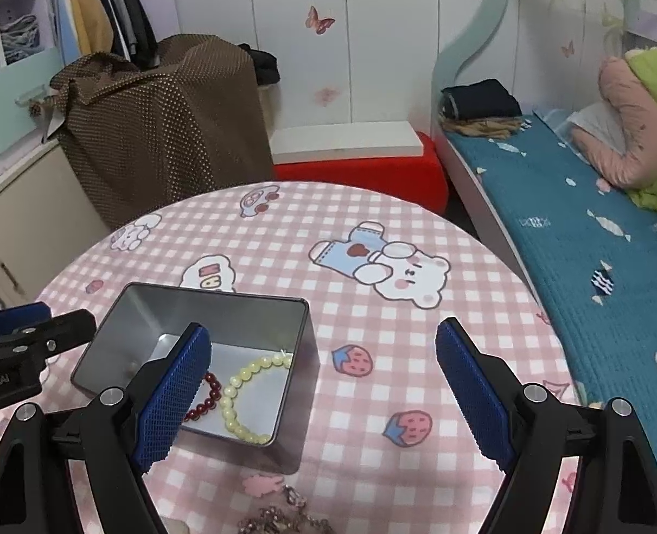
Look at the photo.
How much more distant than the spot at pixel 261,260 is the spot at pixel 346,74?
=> 38.8 inches
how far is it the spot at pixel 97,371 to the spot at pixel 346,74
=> 58.7 inches
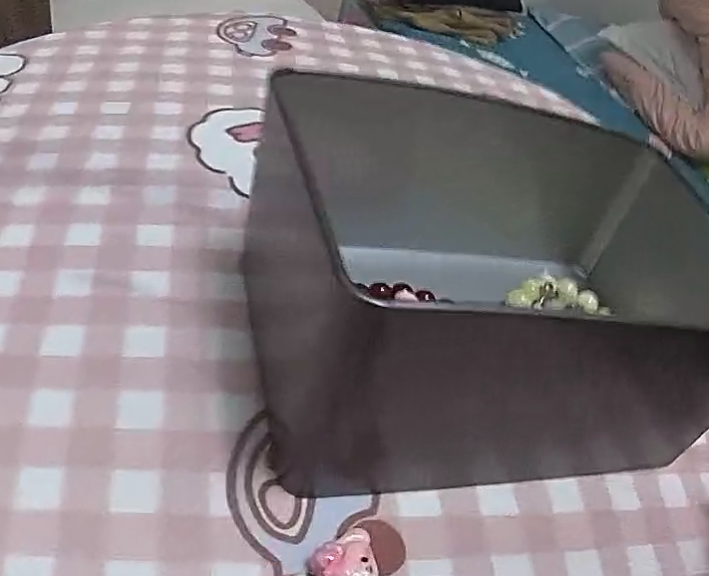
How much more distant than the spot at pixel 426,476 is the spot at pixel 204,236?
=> 2.3 inches
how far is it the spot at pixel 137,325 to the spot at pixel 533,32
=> 68.9 inches
